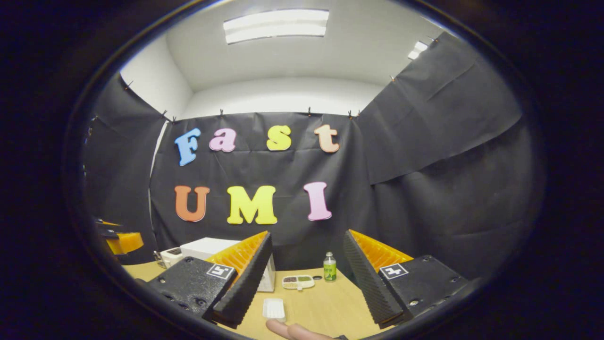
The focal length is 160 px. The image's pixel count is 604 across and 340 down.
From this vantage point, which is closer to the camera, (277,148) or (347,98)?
(277,148)

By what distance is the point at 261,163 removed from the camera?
108.0 cm

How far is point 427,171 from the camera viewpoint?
0.559 meters

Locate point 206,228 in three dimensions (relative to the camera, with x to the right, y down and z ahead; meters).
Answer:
(-0.676, 0.442, 0.832)

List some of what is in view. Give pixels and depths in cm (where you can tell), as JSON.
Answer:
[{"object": "microwave", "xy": [207, 246], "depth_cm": 54.6}, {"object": "small white food tray", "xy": [274, 309]}, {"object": "green bottle", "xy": [330, 272], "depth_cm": 55.9}]

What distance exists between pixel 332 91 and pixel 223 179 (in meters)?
1.838

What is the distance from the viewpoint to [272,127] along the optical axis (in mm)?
1177

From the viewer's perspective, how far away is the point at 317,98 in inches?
67.10

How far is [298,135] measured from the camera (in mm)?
1181

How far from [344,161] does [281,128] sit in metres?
0.586

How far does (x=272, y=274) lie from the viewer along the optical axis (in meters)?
0.579

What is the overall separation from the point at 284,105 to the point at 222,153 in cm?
93.6

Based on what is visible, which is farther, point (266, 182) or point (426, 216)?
point (266, 182)

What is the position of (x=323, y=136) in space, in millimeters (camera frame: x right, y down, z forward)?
(167, -338, 1175)

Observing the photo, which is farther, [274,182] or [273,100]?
[273,100]

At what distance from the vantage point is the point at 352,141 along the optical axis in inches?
45.76

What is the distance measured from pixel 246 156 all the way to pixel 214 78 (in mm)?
1849

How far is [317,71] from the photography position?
184.7 cm
